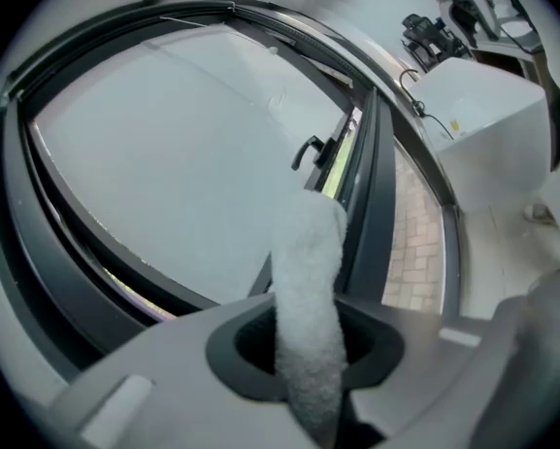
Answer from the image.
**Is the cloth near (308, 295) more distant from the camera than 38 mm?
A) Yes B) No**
A

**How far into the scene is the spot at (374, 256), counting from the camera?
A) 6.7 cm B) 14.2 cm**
B

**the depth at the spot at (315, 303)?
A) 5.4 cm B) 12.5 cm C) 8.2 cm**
C

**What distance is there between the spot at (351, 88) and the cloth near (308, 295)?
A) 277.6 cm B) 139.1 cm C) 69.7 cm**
C

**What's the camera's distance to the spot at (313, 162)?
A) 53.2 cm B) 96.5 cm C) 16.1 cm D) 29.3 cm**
D

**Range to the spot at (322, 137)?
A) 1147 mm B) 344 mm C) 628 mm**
B

